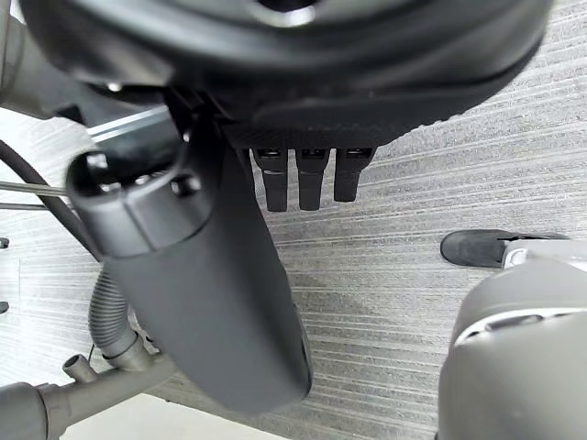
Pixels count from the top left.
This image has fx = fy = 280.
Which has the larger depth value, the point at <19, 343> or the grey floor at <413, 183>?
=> point at <19, 343>
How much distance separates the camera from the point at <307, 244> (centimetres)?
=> 67.1
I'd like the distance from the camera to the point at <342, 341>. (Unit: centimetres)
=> 62.5
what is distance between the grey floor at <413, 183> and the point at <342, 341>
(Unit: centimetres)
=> 37.8
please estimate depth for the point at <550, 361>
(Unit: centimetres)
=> 10.2
